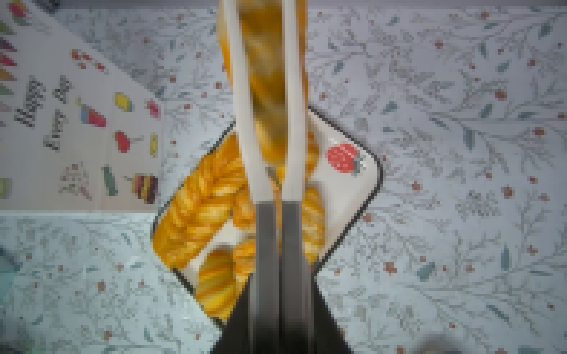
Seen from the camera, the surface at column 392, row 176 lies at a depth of 0.33 metres.
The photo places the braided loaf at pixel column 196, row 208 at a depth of 0.33 metres.
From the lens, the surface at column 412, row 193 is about 0.32 metres away.
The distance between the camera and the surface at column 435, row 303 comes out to 0.29 metres.
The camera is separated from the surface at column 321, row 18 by 0.40 metres.
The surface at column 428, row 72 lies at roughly 0.35 metres from the camera.
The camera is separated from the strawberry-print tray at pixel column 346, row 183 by 0.33 metres.
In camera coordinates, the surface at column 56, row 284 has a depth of 0.37 metres.
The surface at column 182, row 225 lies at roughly 0.33 metres from the camera.
